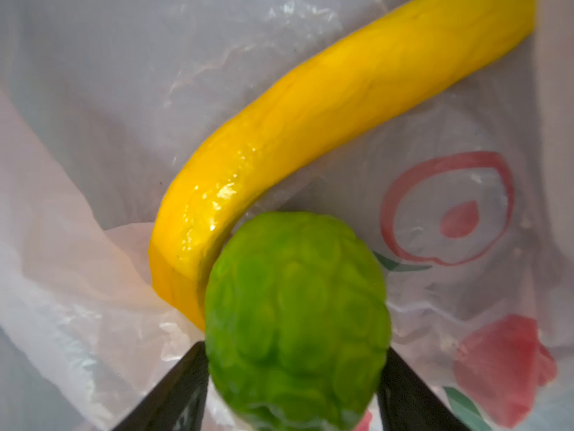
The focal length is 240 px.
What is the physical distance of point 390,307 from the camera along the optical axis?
0.117 metres

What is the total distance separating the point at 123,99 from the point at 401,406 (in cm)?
16.3

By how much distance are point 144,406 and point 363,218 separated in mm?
97

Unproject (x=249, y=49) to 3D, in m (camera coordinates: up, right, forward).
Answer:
(0.061, -0.015, 0.096)

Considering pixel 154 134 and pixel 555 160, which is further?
pixel 154 134

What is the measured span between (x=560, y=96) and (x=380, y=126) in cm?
5.5

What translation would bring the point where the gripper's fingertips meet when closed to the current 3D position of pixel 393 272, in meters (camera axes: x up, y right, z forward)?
(0.026, 0.048, 0.016)

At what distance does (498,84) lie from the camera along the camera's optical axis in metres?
0.079

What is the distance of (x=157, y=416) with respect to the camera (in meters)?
0.068

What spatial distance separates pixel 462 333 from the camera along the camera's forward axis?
4.38 inches

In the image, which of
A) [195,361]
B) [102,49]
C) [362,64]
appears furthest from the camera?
[102,49]

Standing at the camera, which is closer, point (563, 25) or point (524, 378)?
point (563, 25)

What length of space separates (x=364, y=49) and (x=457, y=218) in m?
0.072

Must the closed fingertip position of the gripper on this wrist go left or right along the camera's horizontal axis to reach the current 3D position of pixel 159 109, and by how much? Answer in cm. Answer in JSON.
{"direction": "left", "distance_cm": 6.1}

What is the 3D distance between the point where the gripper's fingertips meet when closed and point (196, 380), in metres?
0.036

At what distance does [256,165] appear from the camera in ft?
0.280

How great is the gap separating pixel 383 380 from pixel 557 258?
8.2 centimetres

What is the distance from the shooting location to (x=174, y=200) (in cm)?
9.5

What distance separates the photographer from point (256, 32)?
0.093 m

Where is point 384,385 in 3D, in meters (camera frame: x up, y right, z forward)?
(-0.058, 0.036, 0.087)

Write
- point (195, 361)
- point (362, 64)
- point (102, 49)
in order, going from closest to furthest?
point (362, 64)
point (195, 361)
point (102, 49)

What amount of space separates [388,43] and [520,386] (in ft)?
0.500

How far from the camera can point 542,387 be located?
0.357 ft

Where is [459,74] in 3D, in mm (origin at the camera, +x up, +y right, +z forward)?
(40, 53, 72)

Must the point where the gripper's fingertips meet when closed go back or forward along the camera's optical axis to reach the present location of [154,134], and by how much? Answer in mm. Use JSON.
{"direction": "forward", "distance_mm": 25}

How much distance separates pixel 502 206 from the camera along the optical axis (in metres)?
0.091
